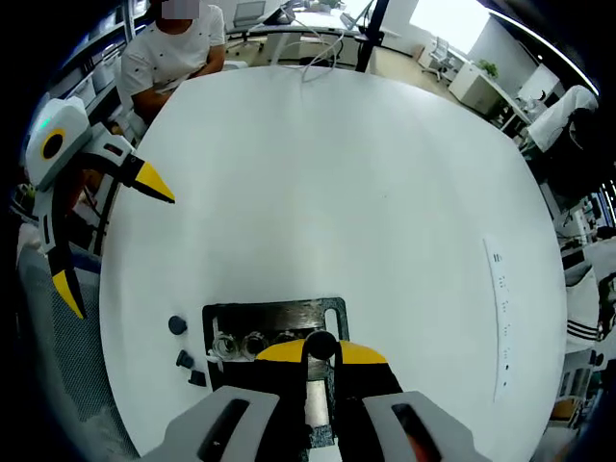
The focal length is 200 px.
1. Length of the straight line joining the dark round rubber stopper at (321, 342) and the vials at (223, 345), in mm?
74
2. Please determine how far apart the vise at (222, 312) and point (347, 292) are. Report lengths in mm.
115
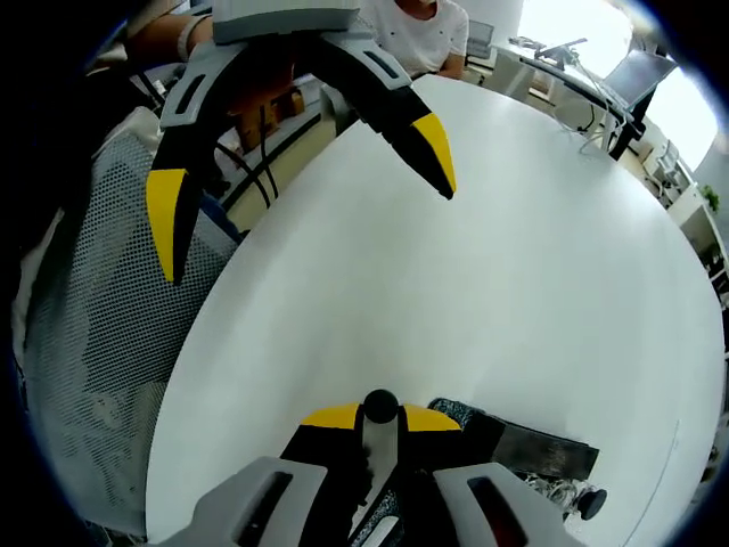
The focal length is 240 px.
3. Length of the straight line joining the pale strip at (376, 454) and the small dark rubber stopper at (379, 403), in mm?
36
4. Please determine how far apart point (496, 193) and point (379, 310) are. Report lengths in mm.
149
